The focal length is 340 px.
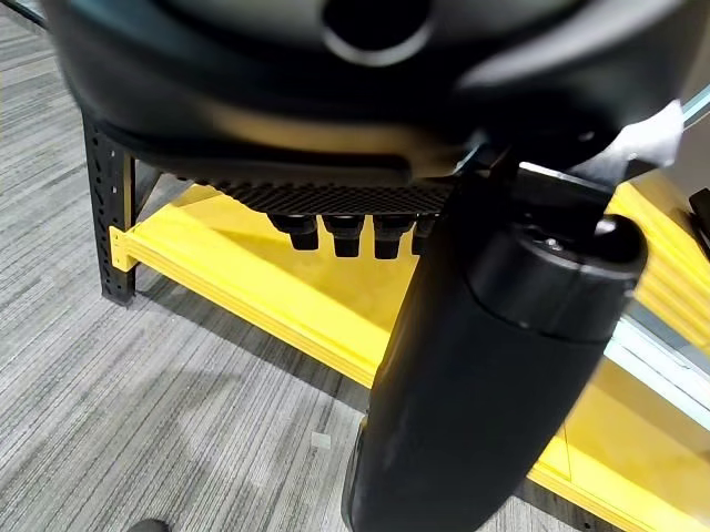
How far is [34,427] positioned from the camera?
0.460 m

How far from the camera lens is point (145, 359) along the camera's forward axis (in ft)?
1.883

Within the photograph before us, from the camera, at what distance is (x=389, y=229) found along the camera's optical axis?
140 mm

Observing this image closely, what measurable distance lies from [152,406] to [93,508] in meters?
0.143

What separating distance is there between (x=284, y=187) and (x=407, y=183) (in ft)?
0.089

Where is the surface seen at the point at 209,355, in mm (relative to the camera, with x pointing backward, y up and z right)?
(-628, -143, -298)

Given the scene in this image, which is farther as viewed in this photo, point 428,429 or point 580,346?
point 428,429

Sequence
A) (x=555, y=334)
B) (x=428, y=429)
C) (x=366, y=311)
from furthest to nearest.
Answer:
(x=366, y=311), (x=428, y=429), (x=555, y=334)

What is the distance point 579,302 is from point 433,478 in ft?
0.200

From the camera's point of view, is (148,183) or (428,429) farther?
(148,183)

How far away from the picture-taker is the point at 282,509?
55.3cm

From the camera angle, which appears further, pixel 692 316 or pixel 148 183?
pixel 148 183

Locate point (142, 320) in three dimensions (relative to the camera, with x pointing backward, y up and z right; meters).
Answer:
(-0.604, -0.075, -0.406)

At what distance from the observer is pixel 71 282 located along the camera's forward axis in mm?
581

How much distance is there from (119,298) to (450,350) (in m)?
0.694

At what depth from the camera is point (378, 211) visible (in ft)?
0.306

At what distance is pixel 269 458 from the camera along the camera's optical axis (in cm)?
58.4

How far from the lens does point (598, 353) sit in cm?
6.0

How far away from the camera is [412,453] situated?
3.35 inches

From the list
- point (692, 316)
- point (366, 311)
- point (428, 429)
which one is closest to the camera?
point (428, 429)

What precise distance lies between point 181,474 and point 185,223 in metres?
0.388

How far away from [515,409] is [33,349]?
69.7 centimetres

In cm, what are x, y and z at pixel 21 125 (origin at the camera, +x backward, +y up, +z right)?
(-69.3, 32.3, -73.1)
